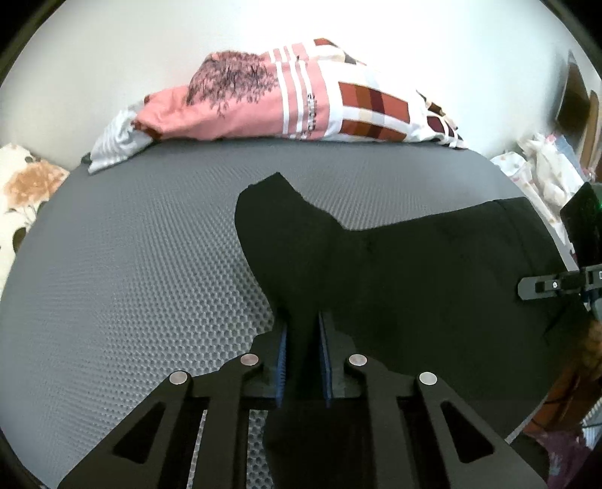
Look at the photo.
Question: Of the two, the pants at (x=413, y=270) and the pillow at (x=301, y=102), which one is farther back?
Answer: It's the pillow.

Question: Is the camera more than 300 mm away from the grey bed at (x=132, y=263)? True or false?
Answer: false

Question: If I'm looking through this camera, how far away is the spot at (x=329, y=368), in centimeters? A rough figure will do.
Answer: It's roughly 8 cm from the lens.

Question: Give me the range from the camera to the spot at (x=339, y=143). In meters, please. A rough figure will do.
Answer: Its depth is about 0.38 m.

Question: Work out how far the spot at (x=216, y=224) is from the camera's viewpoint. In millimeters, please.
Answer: 220 mm from the camera.

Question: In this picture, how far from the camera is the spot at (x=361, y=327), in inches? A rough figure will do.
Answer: 6 in, roughly.

